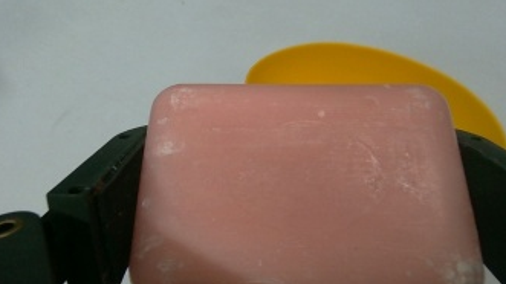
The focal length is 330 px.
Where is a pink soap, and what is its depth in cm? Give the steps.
Location: (304, 209)
Edges: (139, 195), (468, 195)
Apparent span = 468 - 139 = 329 px
True span ≈ 7.4 cm
Distance from the camera = focal length · true span / apparent span = 330 · 7.4 / 329 = 7.4 cm
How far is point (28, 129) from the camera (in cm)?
27.1
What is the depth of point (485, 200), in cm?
7.4
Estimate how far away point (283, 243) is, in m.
0.07
